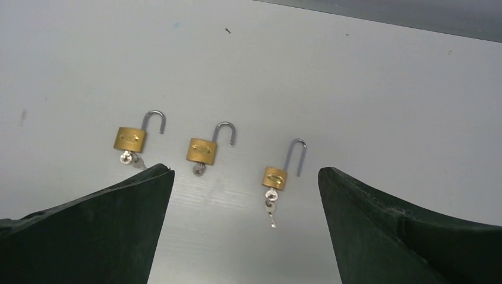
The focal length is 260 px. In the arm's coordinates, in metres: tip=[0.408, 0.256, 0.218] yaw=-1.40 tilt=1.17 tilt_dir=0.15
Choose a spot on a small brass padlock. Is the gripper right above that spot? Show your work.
Small brass padlock: pixel (201, 154)
Spot straight below the gripper: (240, 198)
Gap right in the image ≈ -0.055 m
Gap up in the image ≈ 0.059 m
Image right, in the arm's axes = (cos(yaw), sin(yaw)) = (cos(-1.40), sin(-1.40)) = (0.170, -0.985)
Image up, in the arm's axes = (-sin(yaw), cos(yaw)) = (0.985, 0.170)
Move = gap right · image right + gap up · image up = -0.055 · (0.170, -0.985) + 0.059 · (0.985, 0.170) = (0.049, 0.064) m
New position = tip + move = (0.408, 0.256) + (0.049, 0.064) = (0.457, 0.320) m
Distance to move = √(0.049² + 0.064²) = 0.081 m
Lined up (within 0.02 m)? 0.081 ≥ 0.02, so no
